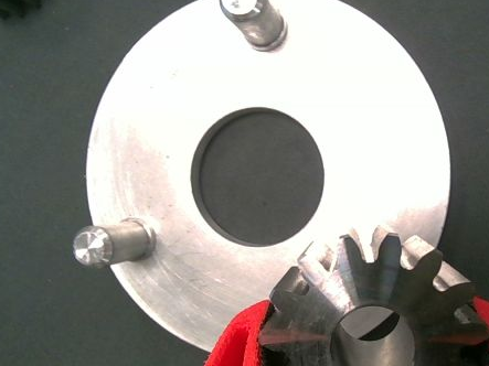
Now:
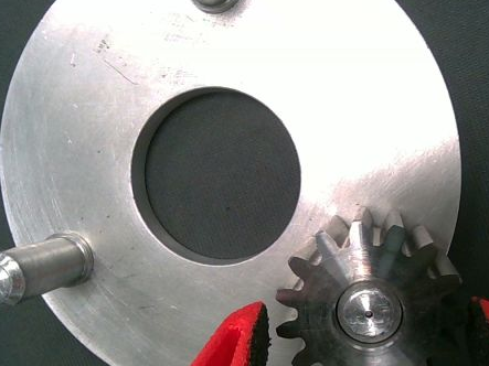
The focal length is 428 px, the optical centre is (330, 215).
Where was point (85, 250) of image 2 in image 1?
[150, 232]
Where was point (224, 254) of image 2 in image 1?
[260, 240]
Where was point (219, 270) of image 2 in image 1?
[256, 251]
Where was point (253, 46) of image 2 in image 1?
[292, 78]
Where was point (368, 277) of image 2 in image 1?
moved
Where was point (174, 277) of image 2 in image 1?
[220, 256]
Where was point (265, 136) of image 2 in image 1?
[297, 147]
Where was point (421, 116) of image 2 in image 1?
[419, 134]
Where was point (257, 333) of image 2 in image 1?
on the gripper
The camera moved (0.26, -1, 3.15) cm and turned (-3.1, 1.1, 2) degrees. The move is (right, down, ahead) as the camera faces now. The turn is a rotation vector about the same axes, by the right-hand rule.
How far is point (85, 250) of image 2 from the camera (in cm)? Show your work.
Match in image 1: (150, 232)
Lens distortion: small
Corrected for the turn = (150, 232) rotated by (3.1, -1.1, -2) degrees = (141, 215)
Shift in x = 141 − 85 = 56 px
Pixels from centre = 141 − 330 = -189 px
Depth = (focal length × move right − pixels from centre × move ahead) ÷ shift = (428 × 0.26 − (-189) × 3.15) ÷ 56 = (111.28 − (-595.35)) ÷ 56 = 706.63 ÷ 56 = 12.6 cm
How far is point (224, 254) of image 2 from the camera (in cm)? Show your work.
Match in image 1: (260, 240)
Lens distortion: small
Corrected for the turn = (260, 240) rotated by (3.1, -1.1, -2) degrees = (252, 219)
Shift in y = 219 − 254 = -35 px
Pixels from centre = 219 − 215 = 4 px
Depth = (focal length × move down − pixels from centre × move ahead) ÷ shift = (428 × (-1) − 4 × 3.15) ÷ (-35) = (-428 − 12.6) ÷ (-35) = -440.6 ÷ (-35) = 12.6 cm
